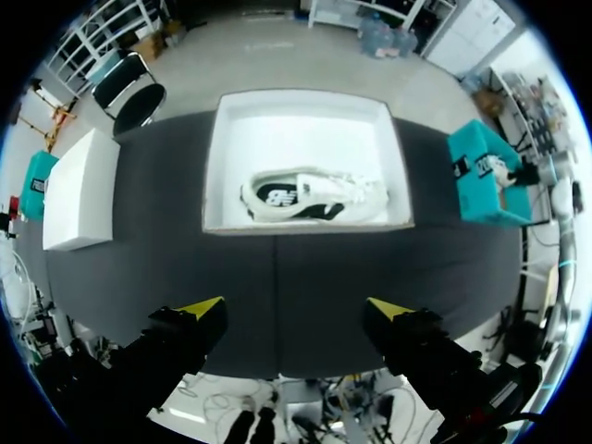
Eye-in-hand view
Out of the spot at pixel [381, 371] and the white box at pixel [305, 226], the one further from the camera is the spot at pixel [381, 371].
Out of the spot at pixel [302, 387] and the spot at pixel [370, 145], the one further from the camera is the spot at pixel [302, 387].
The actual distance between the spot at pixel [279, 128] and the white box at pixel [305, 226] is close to 27 cm.
